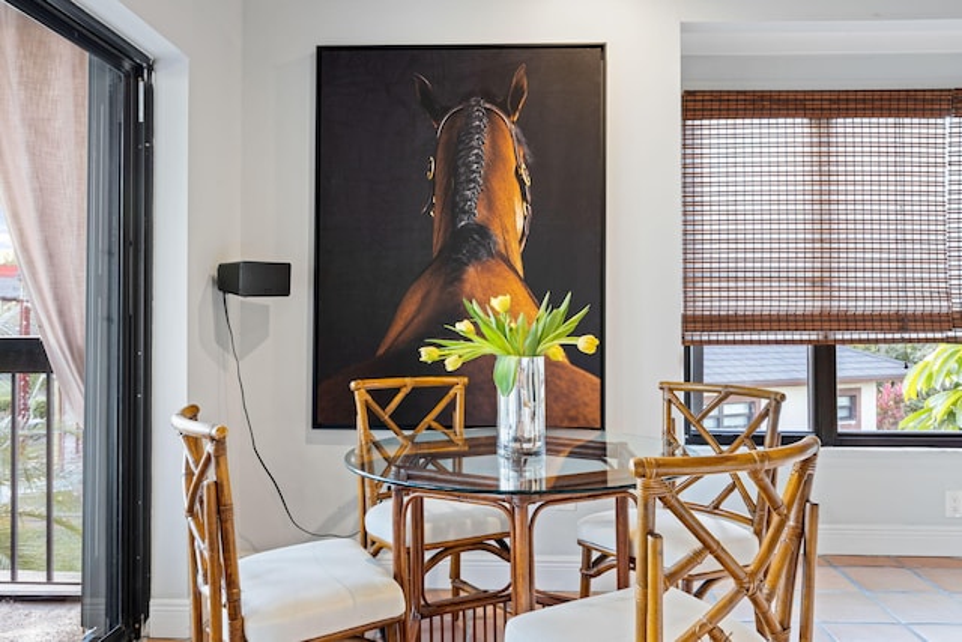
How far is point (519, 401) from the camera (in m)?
2.152
